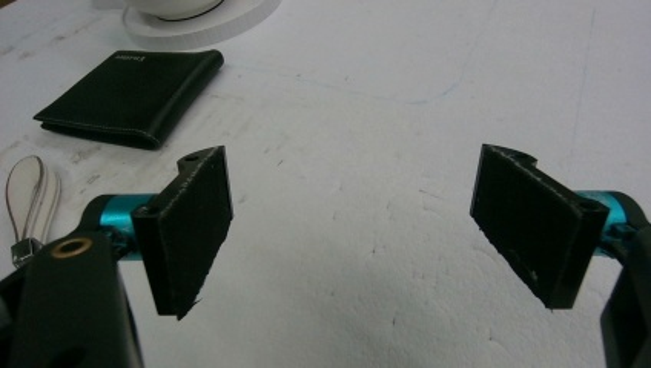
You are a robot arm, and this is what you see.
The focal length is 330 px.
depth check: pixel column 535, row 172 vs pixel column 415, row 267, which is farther Pixel column 415, row 267
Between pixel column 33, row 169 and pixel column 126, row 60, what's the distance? 4.7 inches
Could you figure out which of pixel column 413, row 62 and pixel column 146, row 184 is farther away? Pixel column 413, row 62
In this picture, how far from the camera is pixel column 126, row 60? 11.0 inches
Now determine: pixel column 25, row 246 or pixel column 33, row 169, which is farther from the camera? Pixel column 33, row 169
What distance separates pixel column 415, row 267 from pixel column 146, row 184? 6.5 inches
